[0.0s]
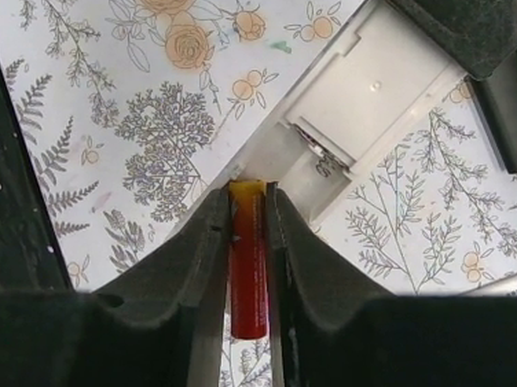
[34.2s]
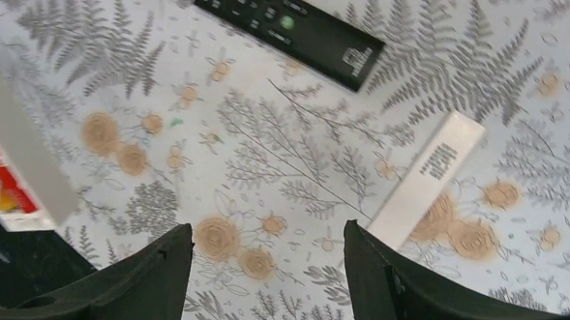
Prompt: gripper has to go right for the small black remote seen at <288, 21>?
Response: Yes

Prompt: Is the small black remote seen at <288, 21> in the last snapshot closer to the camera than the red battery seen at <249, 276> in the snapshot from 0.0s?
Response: No

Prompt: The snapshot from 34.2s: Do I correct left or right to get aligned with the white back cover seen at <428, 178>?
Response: Right

